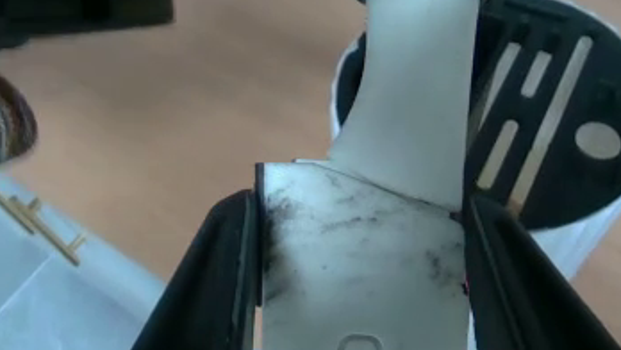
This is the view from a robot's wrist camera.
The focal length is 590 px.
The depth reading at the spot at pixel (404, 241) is 13.0 centimeters.
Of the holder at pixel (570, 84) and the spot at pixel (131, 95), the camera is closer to the holder at pixel (570, 84).
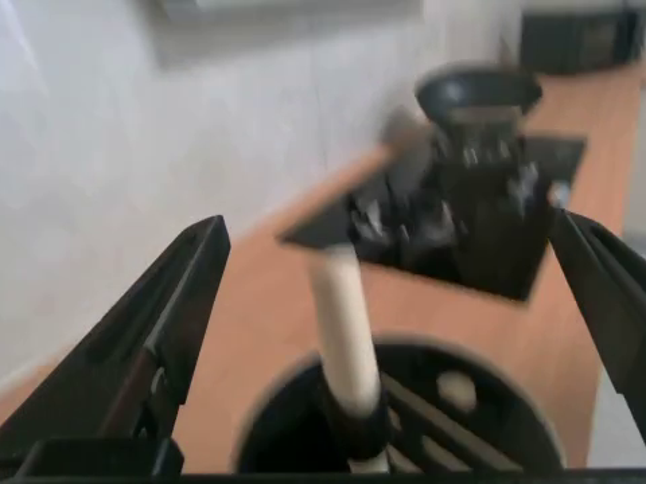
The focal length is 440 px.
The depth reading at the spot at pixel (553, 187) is 82.3 centimeters.
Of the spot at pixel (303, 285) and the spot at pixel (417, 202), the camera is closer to the spot at pixel (303, 285).
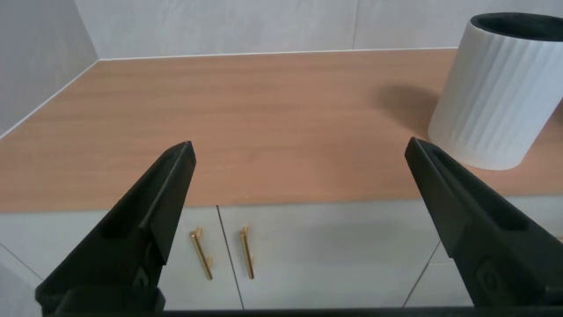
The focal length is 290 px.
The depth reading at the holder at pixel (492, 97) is 36.2 centimeters.
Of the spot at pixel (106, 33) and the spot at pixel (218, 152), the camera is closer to the spot at pixel (218, 152).
